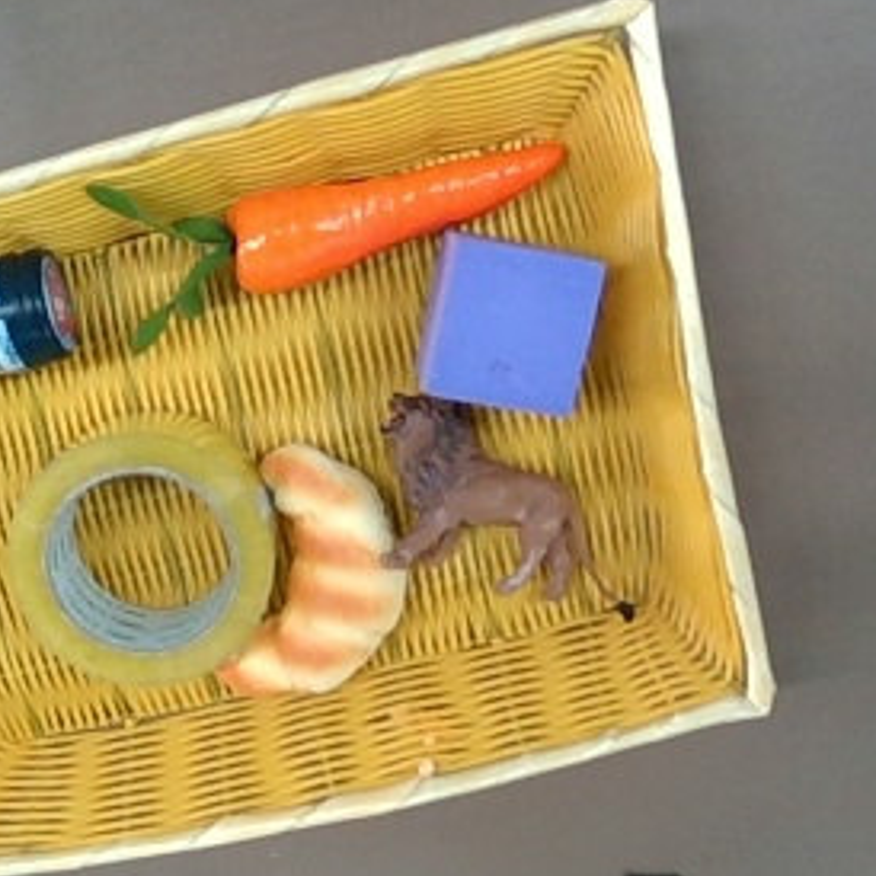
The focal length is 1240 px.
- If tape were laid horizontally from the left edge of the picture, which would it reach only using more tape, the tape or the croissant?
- the croissant
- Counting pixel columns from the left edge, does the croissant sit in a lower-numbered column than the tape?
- no
